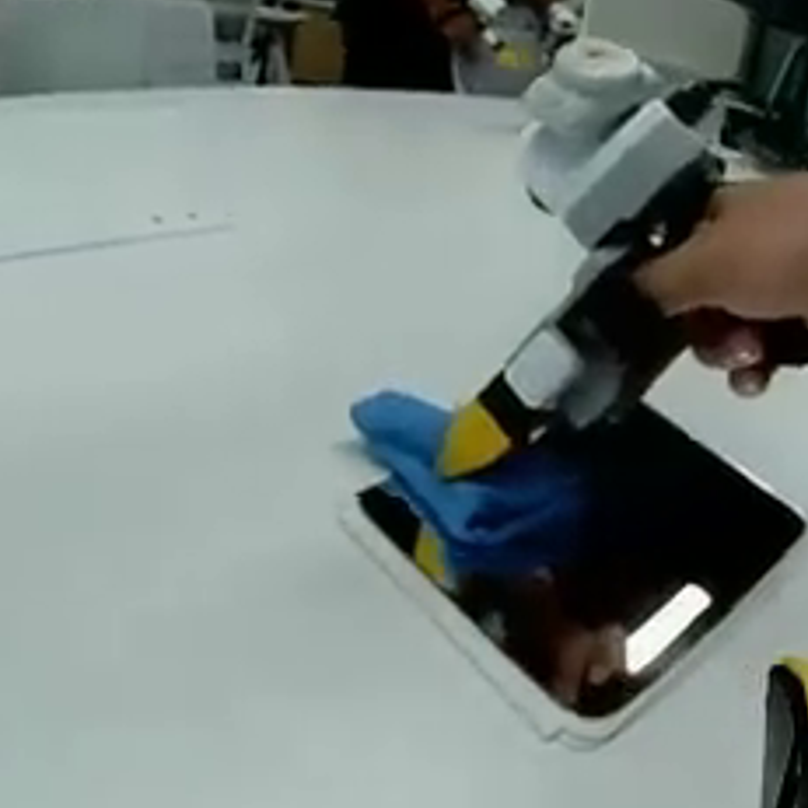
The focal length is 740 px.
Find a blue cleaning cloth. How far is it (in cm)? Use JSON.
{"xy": [512, 515], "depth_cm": 32.3}
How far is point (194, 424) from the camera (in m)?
0.403
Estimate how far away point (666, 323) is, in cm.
27.6
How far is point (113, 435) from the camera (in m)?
0.384
